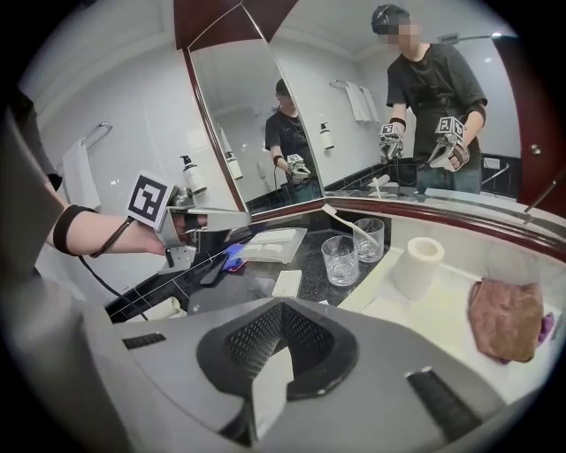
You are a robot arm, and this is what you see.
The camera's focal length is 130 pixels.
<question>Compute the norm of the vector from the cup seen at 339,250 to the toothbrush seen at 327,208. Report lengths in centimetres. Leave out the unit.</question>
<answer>10.5</answer>
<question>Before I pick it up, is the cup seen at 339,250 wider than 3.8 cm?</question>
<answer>yes</answer>
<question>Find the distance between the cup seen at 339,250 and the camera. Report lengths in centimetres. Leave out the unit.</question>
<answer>30.5</answer>
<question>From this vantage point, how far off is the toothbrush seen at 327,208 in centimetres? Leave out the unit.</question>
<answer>30.3</answer>
